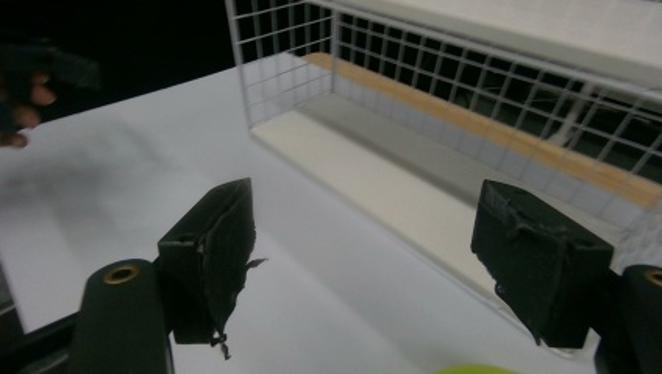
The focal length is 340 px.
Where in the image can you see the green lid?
(475, 370)

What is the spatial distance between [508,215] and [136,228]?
1.119ft

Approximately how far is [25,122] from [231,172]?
19.4 centimetres

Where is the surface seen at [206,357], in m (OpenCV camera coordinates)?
(-0.088, 0.122, 0.241)

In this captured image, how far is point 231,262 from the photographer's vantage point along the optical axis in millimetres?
79

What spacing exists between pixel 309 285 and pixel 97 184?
10.66 inches

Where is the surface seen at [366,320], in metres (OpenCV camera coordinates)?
(0.028, 0.105, 0.265)

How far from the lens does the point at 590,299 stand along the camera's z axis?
66 mm

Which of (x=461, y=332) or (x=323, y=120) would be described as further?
(x=323, y=120)

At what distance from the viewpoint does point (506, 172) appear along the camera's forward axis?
388 mm

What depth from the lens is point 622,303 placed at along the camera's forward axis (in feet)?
0.197

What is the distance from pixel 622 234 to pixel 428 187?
0.181 m

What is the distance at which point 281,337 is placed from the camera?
25.4 centimetres

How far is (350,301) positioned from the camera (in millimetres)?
276

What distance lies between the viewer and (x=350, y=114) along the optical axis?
18.63 inches

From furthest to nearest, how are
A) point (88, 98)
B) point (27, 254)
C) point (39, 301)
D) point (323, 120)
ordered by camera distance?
point (88, 98) → point (323, 120) → point (27, 254) → point (39, 301)

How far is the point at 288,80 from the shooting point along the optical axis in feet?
1.917

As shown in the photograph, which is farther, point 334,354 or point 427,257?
point 427,257
